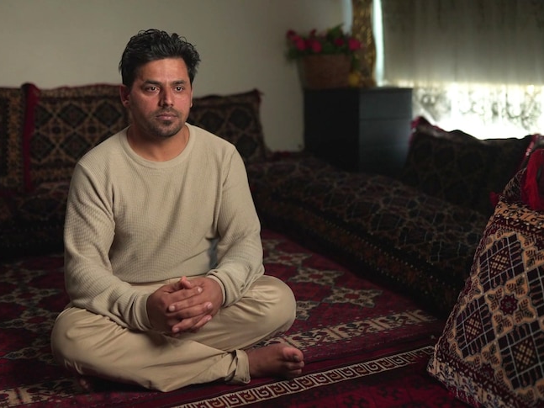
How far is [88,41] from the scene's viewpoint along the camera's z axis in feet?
13.7

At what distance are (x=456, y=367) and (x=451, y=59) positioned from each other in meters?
2.64

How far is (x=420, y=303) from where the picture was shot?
8.80 feet

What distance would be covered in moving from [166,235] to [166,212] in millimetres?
69

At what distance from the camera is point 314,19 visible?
15.7ft

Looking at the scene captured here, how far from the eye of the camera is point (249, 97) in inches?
178

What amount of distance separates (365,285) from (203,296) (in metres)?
1.23

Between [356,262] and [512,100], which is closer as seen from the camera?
[356,262]

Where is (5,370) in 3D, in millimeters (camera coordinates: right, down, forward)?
(-823, 514, 2104)

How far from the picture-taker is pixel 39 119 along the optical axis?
12.7ft

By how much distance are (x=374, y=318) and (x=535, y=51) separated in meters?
1.84

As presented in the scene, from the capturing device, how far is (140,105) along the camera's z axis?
2.01 meters

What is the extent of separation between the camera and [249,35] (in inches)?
182

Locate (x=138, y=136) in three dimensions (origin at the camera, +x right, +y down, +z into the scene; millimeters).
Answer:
(-406, -204, 2078)

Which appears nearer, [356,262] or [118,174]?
[118,174]

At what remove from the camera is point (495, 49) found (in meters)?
3.79

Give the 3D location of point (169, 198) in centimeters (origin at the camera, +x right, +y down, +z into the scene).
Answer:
(-31, -2, 205)

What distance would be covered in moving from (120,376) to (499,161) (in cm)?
222

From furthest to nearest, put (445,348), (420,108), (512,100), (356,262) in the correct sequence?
(420,108), (512,100), (356,262), (445,348)

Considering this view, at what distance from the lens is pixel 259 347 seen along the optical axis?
219 centimetres

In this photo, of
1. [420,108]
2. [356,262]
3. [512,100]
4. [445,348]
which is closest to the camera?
[445,348]

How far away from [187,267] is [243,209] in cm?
25

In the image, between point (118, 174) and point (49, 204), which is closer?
point (118, 174)
